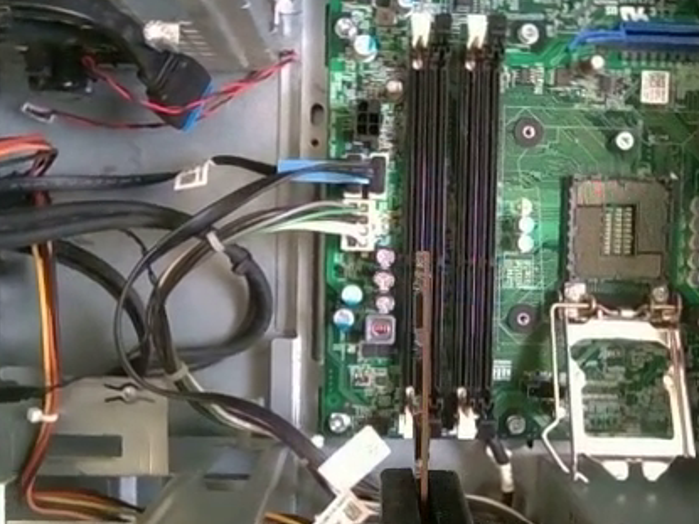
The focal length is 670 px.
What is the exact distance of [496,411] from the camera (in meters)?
0.269

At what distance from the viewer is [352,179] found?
247mm

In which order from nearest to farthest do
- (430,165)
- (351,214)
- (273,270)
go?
(351,214) < (430,165) < (273,270)

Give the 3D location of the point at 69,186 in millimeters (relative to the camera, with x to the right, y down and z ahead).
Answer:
(-109, -30, 265)

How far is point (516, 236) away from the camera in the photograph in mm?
265

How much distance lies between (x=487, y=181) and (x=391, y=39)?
0.222 feet

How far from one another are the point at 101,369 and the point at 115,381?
6.1cm

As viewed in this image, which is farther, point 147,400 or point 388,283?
point 388,283

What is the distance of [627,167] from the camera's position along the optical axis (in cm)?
26.6

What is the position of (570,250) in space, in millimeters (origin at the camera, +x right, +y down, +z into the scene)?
(89, -5, 265)

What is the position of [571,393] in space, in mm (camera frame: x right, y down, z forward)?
(85, 50, 248)

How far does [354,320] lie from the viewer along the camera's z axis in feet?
0.875

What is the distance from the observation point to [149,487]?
0.275 metres

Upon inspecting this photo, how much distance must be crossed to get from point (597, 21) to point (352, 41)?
0.098 metres

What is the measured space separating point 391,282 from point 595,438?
3.82 inches

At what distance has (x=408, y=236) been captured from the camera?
10.29 inches

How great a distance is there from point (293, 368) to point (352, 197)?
0.244ft

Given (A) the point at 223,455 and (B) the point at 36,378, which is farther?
(A) the point at 223,455

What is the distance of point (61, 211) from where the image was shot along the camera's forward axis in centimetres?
21.4

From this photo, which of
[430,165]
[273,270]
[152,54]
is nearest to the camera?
[152,54]

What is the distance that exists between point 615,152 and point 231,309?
17.1cm

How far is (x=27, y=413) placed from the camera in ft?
0.723

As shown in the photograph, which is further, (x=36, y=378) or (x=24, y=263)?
(x=24, y=263)
